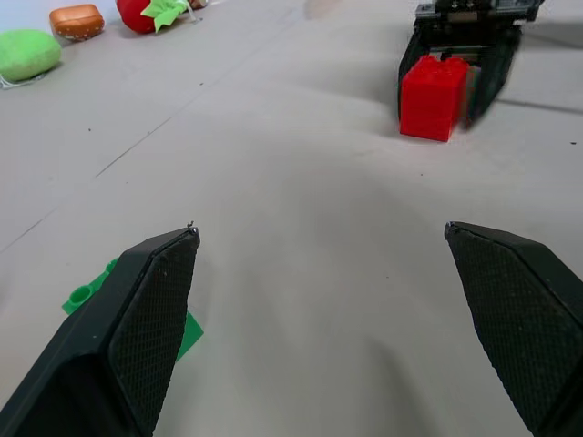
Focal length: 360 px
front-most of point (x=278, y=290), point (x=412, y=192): point (x=278, y=290)
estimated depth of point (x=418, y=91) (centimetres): 21.6
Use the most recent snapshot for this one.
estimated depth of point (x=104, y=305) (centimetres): 6.3
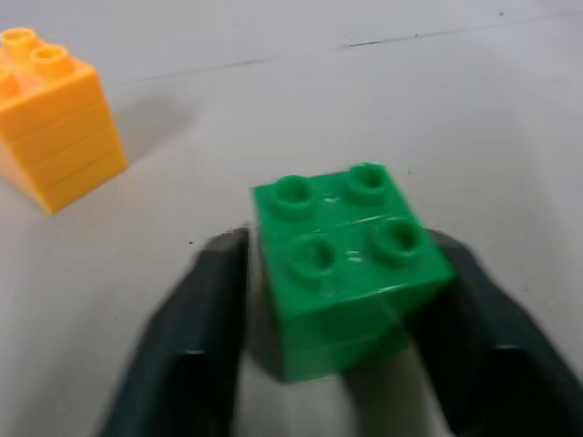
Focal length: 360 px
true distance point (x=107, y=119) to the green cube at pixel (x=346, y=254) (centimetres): 9.4
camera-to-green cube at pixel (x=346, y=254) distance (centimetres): 7.0
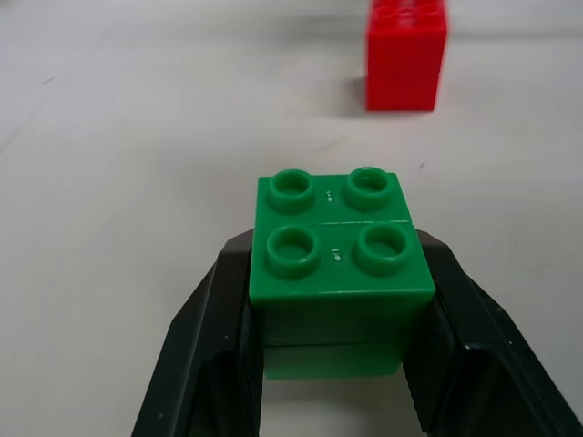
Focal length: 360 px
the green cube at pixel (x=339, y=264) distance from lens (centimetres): 6.7
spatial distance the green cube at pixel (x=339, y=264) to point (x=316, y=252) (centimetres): 0.6
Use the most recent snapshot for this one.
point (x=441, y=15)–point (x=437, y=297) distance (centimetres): 13.0
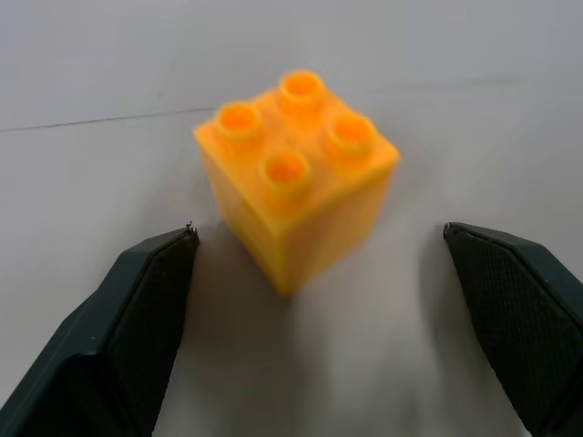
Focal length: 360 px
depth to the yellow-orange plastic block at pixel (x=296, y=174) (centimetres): 7.0
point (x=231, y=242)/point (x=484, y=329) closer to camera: point (x=484, y=329)
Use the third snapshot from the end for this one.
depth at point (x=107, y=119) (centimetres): 11.6
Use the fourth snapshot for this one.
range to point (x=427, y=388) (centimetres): 8.3
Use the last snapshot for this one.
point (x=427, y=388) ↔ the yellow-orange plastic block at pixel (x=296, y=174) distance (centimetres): 5.9
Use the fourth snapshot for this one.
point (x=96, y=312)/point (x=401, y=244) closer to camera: point (x=96, y=312)
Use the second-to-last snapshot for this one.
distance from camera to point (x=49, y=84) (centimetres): 23.7
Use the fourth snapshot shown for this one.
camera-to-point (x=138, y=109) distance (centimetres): 12.2
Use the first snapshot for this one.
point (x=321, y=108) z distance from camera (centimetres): 28.8
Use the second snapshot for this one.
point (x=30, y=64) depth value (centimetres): 10.3
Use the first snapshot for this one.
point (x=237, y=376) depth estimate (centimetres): 14.5
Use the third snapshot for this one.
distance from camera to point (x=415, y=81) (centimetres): 15.6
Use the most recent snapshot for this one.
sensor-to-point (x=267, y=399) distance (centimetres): 8.1
